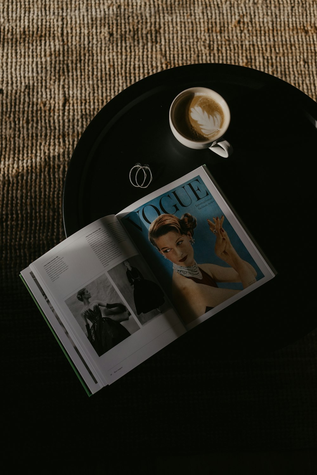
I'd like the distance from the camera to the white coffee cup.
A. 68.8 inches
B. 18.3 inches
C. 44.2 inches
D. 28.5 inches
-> D
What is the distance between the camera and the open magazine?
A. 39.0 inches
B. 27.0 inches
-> B
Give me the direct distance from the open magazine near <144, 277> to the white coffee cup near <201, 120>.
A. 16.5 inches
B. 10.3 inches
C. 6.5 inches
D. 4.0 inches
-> B
